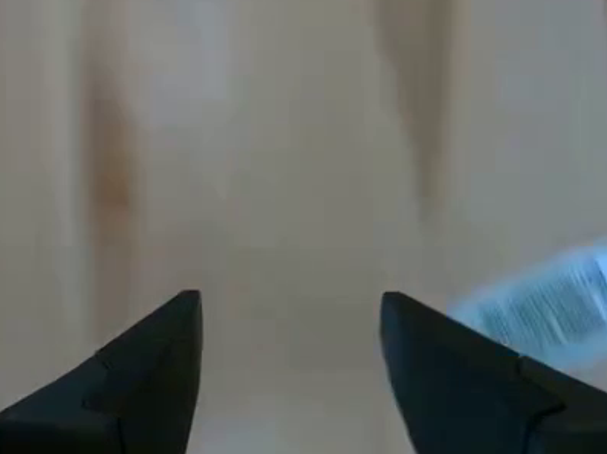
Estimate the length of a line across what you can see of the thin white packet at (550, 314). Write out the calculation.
Real size ≈ 3.5 cm
Opposite edges: (532, 270), (573, 367)
Apparent size = sqrt((573 - 532)^2 + (367 - 270)^2) = 105 px
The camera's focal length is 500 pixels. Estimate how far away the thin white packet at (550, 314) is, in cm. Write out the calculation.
Depth = focal length * real size / apparent size = 500 * 3.5 / 105 = 16.7 cm
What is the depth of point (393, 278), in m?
0.16
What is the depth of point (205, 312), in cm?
15.0
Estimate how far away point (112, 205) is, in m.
0.15
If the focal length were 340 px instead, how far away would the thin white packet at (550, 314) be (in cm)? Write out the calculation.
Depth = focal length * real size / apparent size = 340 * 3.5 / 105 = 11.3 cm
